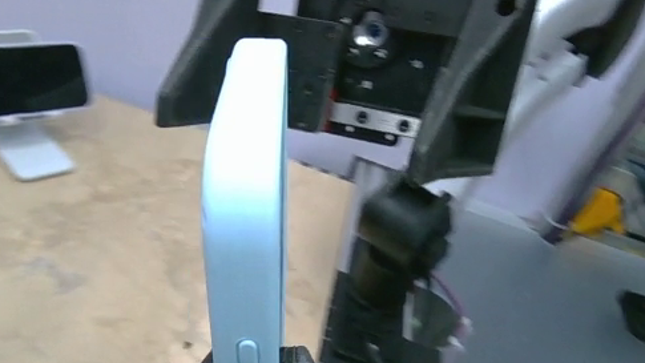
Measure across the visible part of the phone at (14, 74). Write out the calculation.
Physical size ≈ 7.1 cm
Edge pixels: (12, 45), (19, 115)
Size in pixels = √((19 - 12)² + (115 - 45)²) = 70 px
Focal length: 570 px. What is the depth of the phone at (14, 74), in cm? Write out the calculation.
Depth = focal length × physical size / size in pixels = 570 × 7.1 / 70 = 57.8 cm
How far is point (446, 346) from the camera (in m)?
0.60
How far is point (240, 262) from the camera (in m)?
0.09
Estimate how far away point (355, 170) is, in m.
0.84
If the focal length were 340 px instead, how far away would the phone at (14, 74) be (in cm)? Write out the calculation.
Depth = focal length × physical size / size in pixels = 340 × 7.1 / 70 = 34.5 cm
